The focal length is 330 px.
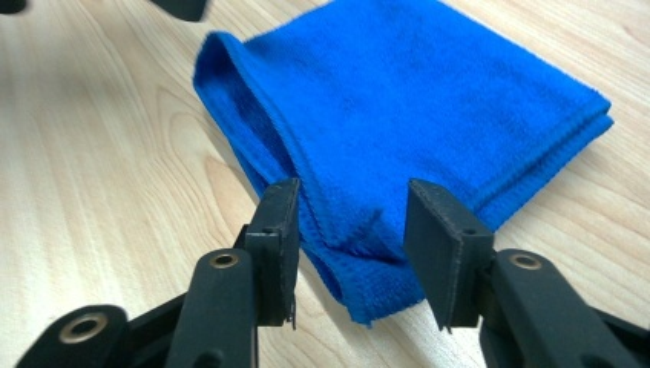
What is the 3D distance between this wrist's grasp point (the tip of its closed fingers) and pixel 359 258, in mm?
28

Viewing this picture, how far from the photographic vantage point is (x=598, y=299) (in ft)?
0.402

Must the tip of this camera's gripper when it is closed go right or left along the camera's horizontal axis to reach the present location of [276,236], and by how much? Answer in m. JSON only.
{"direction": "left", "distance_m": 0.019}

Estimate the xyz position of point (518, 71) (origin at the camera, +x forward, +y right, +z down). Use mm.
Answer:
(148, 87, -50)

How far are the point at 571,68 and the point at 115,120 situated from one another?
26.4 cm

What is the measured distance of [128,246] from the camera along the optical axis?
159 millimetres

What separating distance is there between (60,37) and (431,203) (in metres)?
0.315

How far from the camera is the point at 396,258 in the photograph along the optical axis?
0.389 feet

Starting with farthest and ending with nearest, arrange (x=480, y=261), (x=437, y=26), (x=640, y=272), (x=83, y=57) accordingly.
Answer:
(x=83, y=57), (x=437, y=26), (x=640, y=272), (x=480, y=261)

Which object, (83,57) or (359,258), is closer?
(359,258)

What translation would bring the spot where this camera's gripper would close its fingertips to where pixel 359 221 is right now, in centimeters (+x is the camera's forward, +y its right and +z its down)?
(1.8, 0.5, 0.8)

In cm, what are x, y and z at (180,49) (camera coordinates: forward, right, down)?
(23.1, -10.1, -9.3)

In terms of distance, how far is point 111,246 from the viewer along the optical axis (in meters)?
0.160

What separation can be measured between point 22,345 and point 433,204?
0.179 m

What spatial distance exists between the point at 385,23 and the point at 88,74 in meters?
0.205

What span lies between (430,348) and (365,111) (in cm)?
10.8

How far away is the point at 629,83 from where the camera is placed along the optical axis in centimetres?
16.9

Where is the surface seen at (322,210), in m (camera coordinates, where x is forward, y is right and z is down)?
(0.131, -0.001, 0.011)

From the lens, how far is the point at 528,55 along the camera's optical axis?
0.150m

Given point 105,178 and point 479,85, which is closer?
point 479,85

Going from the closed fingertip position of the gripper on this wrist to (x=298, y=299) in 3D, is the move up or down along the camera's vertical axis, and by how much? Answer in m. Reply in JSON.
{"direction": "down", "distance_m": 0.041}

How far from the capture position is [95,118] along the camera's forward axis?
0.679 feet

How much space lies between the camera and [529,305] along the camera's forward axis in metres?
0.054

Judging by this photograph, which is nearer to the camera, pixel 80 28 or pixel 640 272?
pixel 640 272

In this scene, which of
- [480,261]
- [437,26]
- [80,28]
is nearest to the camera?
[480,261]

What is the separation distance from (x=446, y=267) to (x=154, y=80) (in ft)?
0.718

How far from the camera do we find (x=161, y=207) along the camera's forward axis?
0.167 metres
